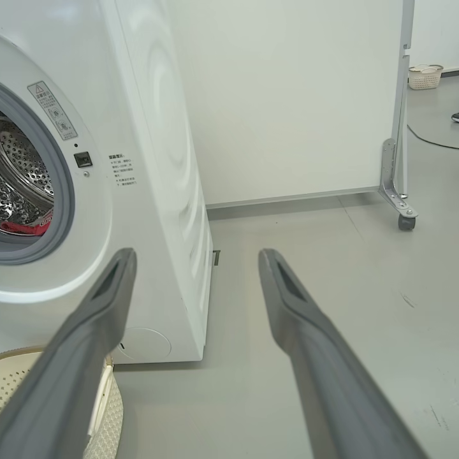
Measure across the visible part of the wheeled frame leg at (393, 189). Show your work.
Real span ≈ 25.5 cm
Endpoints: (382, 150), (406, 230)
Apparent span = √((406 − 382)² + (230 − 150)²) = 84 px
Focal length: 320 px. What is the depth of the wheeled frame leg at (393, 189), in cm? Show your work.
Depth = focal length × real span / apparent span = 320 × 25.5 / 84 = 97.1 cm
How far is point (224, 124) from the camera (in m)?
0.94
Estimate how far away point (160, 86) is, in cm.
51.5
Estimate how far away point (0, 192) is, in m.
0.69
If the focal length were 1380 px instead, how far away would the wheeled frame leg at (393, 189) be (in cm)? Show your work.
Depth = focal length × real span / apparent span = 1380 × 25.5 / 84 = 418.9 cm
